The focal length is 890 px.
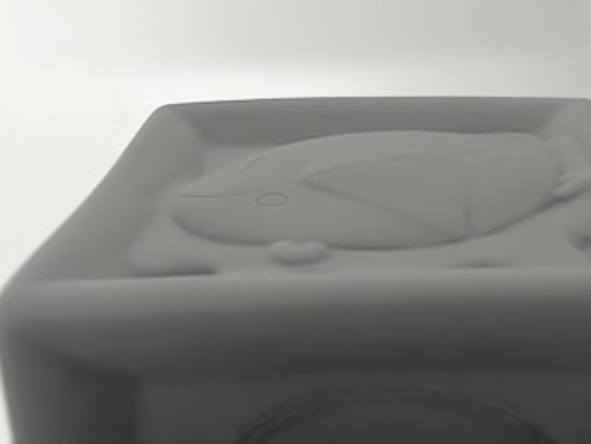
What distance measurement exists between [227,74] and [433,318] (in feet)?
0.593

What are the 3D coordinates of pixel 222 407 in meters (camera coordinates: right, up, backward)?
(-0.005, -0.014, -0.070)

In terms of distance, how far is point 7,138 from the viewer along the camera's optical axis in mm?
254

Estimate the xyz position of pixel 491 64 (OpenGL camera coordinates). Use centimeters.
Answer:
(5.2, 4.2, -23.1)

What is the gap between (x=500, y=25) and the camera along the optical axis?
22.7 centimetres

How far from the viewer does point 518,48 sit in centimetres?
22.9

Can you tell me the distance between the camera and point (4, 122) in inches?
9.92

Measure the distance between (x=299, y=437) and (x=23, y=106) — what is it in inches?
7.84

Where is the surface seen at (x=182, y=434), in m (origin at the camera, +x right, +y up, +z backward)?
(-0.009, -0.016, -0.072)

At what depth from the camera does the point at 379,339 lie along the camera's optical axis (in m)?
0.068

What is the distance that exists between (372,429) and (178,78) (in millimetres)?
184

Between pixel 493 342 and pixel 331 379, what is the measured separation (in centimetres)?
1.3

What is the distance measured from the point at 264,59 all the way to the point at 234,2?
0.017 m

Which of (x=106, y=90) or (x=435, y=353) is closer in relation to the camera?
(x=435, y=353)

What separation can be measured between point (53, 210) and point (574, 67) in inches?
5.87

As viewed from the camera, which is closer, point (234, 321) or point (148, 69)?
point (234, 321)

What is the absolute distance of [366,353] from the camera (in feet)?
0.224

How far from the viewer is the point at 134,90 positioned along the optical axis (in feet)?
0.803

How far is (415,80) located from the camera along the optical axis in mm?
235

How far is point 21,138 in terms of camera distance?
253 mm
